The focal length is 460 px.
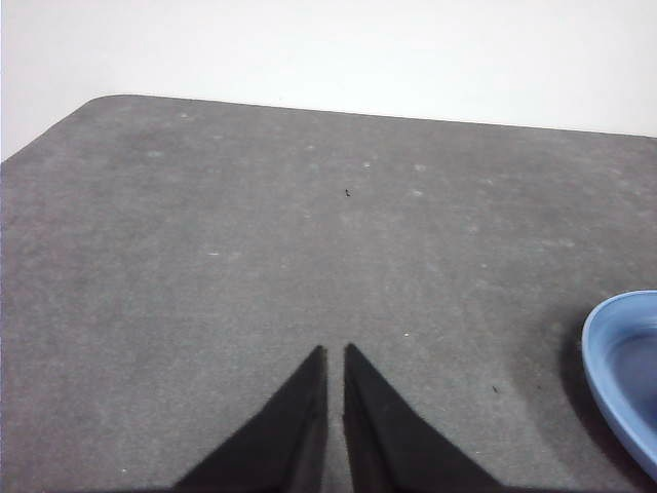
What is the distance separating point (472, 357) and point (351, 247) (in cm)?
14.2

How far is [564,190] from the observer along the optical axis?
21.45 inches

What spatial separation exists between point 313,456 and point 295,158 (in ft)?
1.575

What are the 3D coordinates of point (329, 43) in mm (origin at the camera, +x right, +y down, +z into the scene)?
(-10, -290, 666)

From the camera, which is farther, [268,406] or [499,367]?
[499,367]

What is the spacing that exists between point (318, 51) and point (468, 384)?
54.4 centimetres

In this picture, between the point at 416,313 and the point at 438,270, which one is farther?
the point at 438,270

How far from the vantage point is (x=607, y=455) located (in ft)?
0.807

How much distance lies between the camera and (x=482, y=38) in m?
0.671

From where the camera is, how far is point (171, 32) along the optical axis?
649 mm

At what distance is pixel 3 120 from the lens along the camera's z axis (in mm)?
702

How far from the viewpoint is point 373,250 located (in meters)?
0.396

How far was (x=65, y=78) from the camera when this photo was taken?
2.216 feet

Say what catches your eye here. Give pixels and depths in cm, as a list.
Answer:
- blue plate [621, 371]: 29.9 cm

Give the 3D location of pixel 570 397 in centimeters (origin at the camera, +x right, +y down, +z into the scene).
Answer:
(13.9, 9.0, 27.8)

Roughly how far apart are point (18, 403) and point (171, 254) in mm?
149

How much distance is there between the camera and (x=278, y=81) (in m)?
0.691

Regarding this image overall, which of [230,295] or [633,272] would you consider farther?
[633,272]
